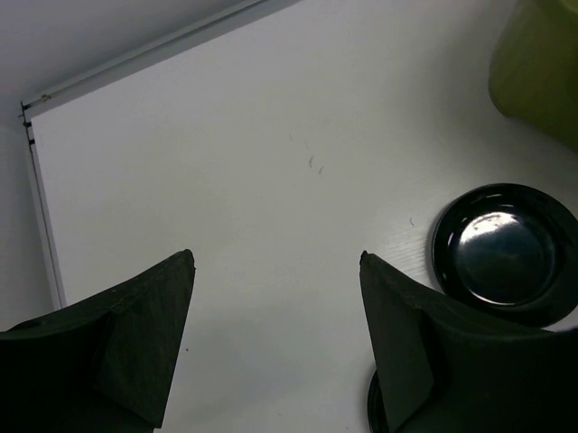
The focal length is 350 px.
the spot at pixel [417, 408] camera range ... 8.6 cm.
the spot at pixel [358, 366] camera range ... 37.5 cm.
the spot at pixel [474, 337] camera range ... 6.2 cm.
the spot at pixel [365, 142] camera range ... 41.9 cm.
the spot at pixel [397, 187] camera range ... 40.3 cm.
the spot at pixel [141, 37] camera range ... 51.0 cm.
